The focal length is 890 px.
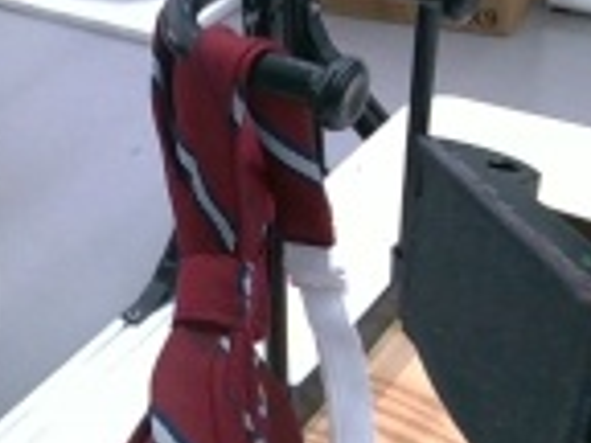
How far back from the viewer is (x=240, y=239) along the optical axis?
0.186 metres

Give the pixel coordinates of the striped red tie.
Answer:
(223, 350)

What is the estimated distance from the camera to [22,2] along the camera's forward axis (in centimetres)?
223.8

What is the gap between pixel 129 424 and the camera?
352 millimetres

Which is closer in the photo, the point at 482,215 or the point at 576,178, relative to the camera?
the point at 482,215

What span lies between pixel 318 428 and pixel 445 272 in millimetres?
237

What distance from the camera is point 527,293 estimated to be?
8.5cm

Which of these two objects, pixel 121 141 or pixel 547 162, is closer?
pixel 547 162

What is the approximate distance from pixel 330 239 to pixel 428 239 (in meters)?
0.105

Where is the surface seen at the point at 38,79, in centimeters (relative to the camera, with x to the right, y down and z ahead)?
(-58.0, -32.0, 194.3)

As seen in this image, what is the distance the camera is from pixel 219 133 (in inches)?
6.99

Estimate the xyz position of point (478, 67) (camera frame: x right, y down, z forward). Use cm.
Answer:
(35.2, -31.0, 186.6)

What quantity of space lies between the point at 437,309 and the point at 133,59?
196.9cm

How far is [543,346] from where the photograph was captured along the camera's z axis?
8.2 centimetres

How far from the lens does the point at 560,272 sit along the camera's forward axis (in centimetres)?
8.0

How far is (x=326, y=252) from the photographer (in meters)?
0.211
